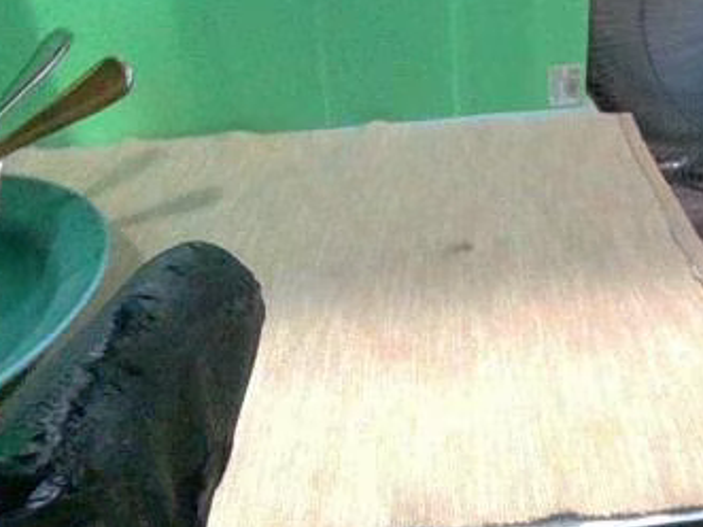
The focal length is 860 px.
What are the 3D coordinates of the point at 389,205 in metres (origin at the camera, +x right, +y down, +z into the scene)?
(0.020, -0.030, 0.445)

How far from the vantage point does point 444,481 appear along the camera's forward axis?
0.927ft

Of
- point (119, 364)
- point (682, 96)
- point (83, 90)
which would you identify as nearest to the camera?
point (119, 364)

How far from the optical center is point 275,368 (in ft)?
1.12

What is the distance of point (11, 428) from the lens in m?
0.07

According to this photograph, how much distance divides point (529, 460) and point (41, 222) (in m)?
0.25

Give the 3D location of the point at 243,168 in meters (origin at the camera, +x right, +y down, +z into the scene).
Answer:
(-0.060, -0.054, 0.497)

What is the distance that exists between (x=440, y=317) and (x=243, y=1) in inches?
9.51

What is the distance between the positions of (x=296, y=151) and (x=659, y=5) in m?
0.43

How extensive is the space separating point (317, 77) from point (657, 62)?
16.24 inches

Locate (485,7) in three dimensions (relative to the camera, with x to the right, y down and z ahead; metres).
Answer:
(0.079, -0.151, 0.495)

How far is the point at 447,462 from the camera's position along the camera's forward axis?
0.29 m

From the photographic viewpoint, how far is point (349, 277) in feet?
1.28

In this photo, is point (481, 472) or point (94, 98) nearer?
point (481, 472)

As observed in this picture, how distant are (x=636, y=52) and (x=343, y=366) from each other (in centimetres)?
57.8

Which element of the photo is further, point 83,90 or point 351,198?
point 351,198

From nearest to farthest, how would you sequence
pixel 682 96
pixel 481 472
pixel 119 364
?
1. pixel 119 364
2. pixel 481 472
3. pixel 682 96

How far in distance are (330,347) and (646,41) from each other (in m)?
0.57

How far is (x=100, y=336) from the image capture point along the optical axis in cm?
7.9

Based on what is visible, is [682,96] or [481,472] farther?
[682,96]

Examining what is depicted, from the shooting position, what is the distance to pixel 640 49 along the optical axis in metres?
0.78

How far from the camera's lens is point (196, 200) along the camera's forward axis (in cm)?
46.9

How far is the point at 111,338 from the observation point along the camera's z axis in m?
0.08
